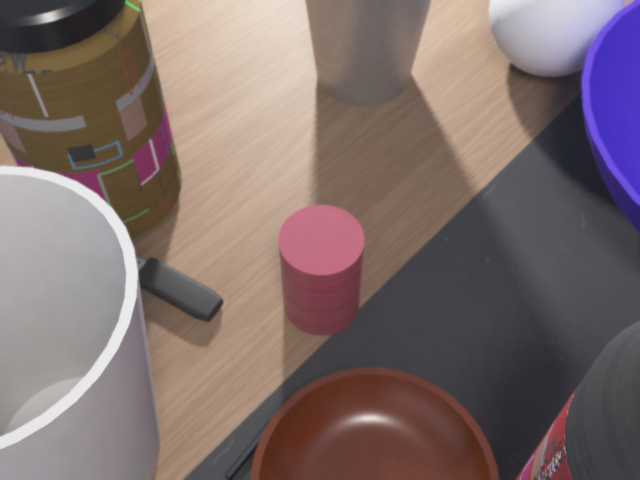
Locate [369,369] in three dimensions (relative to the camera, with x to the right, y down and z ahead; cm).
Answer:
(1.9, 5.0, 29.4)

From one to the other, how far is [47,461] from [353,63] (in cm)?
24.1

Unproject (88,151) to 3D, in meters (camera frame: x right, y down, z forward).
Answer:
(-0.089, -0.034, 0.295)

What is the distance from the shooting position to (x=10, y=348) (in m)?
0.282

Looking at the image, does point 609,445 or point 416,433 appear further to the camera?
point 416,433

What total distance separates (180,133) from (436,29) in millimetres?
159

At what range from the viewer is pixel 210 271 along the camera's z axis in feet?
1.124

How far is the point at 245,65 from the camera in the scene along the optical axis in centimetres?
41.9

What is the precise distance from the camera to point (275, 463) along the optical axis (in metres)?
0.280

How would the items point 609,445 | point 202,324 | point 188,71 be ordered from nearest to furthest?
point 609,445 → point 202,324 → point 188,71

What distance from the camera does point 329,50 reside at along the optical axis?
0.373m

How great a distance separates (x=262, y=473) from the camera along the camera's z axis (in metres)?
0.273

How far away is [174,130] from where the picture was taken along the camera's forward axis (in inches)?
15.42

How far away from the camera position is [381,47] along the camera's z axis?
363 millimetres

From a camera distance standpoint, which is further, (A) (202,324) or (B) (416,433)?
(A) (202,324)

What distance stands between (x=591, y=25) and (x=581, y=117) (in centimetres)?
4.9

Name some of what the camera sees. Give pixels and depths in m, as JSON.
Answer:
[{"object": "plug", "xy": [178, 289], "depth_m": 0.329}]

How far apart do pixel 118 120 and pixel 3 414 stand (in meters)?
0.121
